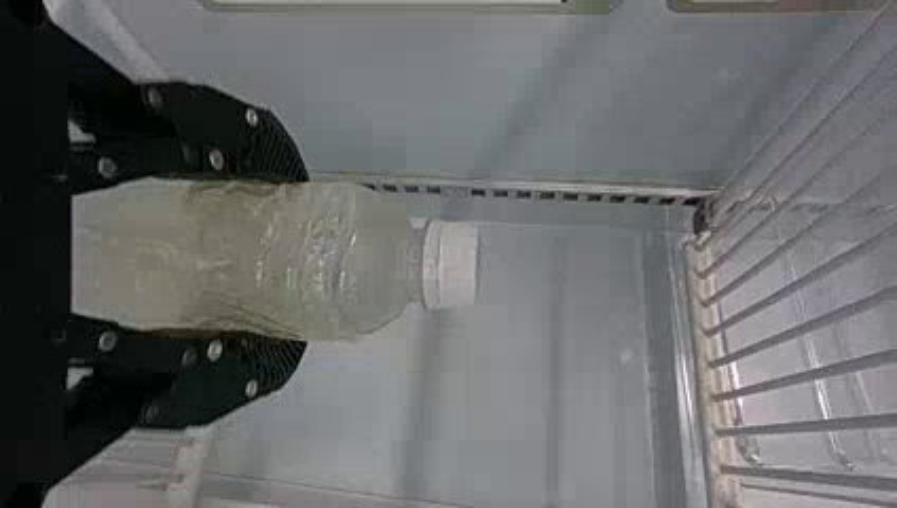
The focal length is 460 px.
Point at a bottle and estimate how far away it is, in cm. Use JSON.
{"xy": [301, 261], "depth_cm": 14.2}
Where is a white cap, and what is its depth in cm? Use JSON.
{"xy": [449, 238], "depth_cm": 15.7}
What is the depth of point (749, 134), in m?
0.218
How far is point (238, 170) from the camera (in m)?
0.145
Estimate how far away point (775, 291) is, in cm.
19.4
